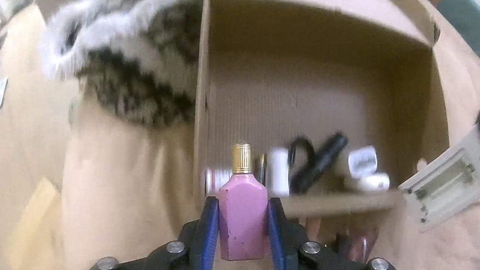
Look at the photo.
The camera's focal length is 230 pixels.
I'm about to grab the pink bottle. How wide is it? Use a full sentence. From the image, the width of the pink bottle is estimated at 1.0in.
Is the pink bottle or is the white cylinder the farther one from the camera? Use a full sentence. Between the pink bottle and the white cylinder, the more distant from the lens is the white cylinder.
